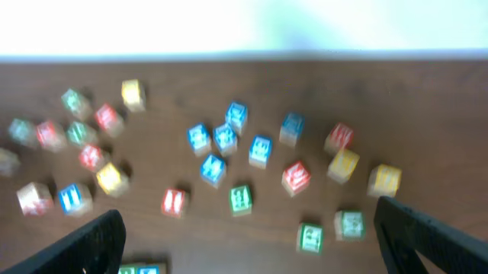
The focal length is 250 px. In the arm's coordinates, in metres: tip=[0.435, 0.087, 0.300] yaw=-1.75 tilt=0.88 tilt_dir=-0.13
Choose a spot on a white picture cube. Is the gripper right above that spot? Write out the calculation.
White picture cube: pixel (34, 196)
Where the gripper would land: (255, 247)
Offset right in the image ~ -0.346 m
Offset up in the image ~ 0.069 m
Image right, in the arm's axes = (cos(yaw), sin(yaw)) = (cos(-1.75), sin(-1.75)) = (-0.178, -0.984)
Image up, in the arm's axes = (-sin(yaw), cos(yaw)) = (0.984, -0.178)
Move = offset right * image right + offset up * image up = -0.346 * (-0.178, -0.984) + 0.069 * (0.984, -0.178) = (0.129, 0.328) m
Target = tip + move = (0.435, 0.087) + (0.129, 0.328) = (0.564, 0.415) m
Length of the move = sqrt(0.129**2 + 0.328**2) = 0.352 m
Lined up (within 0.02 m)? 0.352 >= 0.02, so no
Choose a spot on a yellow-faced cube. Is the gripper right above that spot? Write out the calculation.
Yellow-faced cube: pixel (341, 167)
Where the gripper would land: (255, 247)
Offset right in the image ~ 0.132 m
Offset up in the image ~ 0.111 m
Image right, in the arm's axes = (cos(yaw), sin(yaw)) = (cos(-1.75), sin(-1.75)) = (-0.178, -0.984)
Image up, in the arm's axes = (-sin(yaw), cos(yaw)) = (0.984, -0.178)
Move = offset right * image right + offset up * image up = 0.132 * (-0.178, -0.984) + 0.111 * (0.984, -0.178) = (0.086, -0.150) m
Target = tip + move = (0.435, 0.087) + (0.086, -0.150) = (0.521, -0.063) m
Length of the move = sqrt(0.086**2 + (-0.150)**2) = 0.173 m
Lined up (within 0.02 m)? 0.173 >= 0.02, so no
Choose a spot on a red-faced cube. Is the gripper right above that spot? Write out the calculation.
Red-faced cube: pixel (339, 138)
Where the gripper would land: (255, 247)
Offset right in the image ~ 0.136 m
Offset up in the image ~ 0.158 m
Image right, in the arm's axes = (cos(yaw), sin(yaw)) = (cos(-1.75), sin(-1.75)) = (-0.178, -0.984)
Image up, in the arm's axes = (-sin(yaw), cos(yaw)) = (0.984, -0.178)
Move = offset right * image right + offset up * image up = 0.136 * (-0.178, -0.984) + 0.158 * (0.984, -0.178) = (0.131, -0.162) m
Target = tip + move = (0.435, 0.087) + (0.131, -0.162) = (0.566, -0.075) m
Length of the move = sqrt(0.131**2 + (-0.162)**2) = 0.208 m
Lined up (within 0.02 m)? 0.208 >= 0.02, so no
